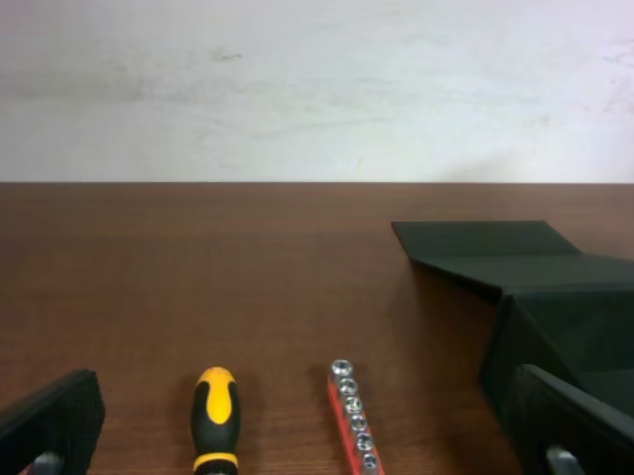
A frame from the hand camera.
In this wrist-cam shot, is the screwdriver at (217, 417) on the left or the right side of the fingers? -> left
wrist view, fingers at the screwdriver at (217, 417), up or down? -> down
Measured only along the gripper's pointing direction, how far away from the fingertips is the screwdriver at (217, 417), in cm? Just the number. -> 10.6
